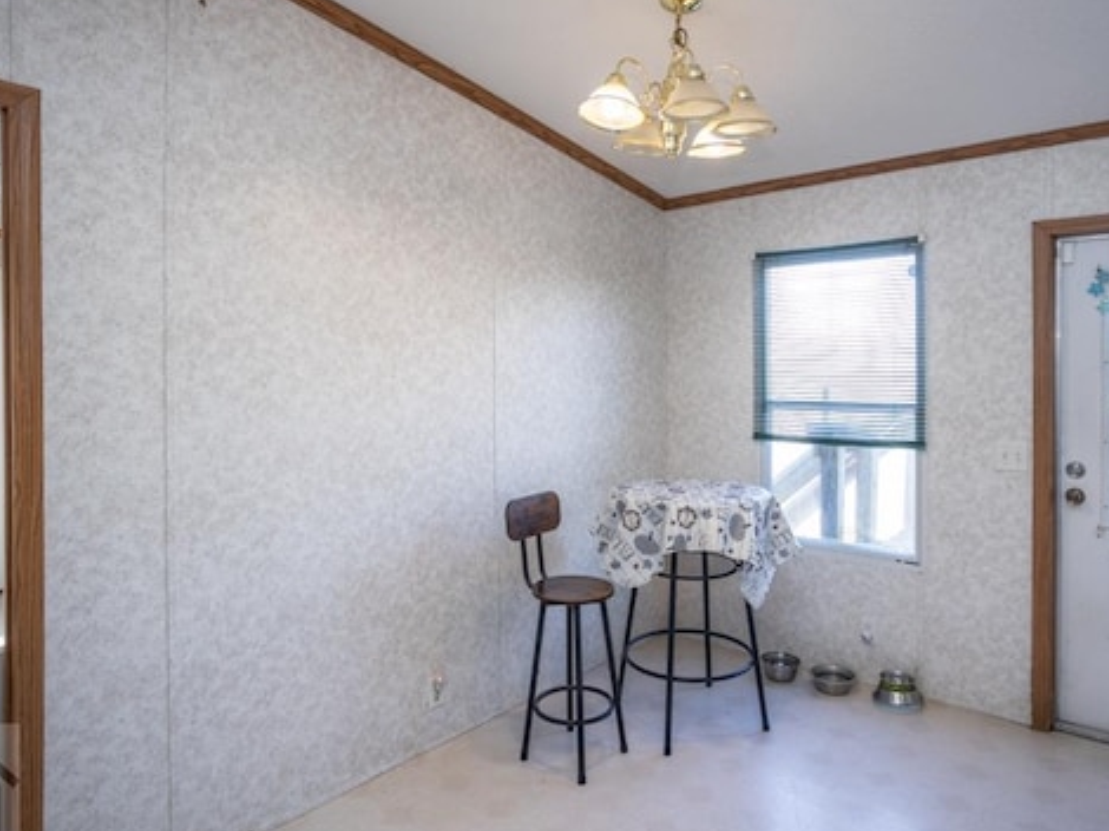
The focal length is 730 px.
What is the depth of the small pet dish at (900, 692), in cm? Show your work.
Endpoints: (872, 697), (923, 697)
True size ≈ 22.6 cm
Size in the image = 923 - 872 = 51 px
Depth = focal length × true size / size in the image = 730 × 22.6 / 51 = 323.5 cm
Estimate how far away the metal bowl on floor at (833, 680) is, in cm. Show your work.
Endpoints: (810, 680), (856, 680)
True size ≈ 21.5 cm
Size in the image = 856 - 810 = 46 px
Depth = focal length × true size / size in the image = 730 × 21.5 / 46 = 341.2 cm
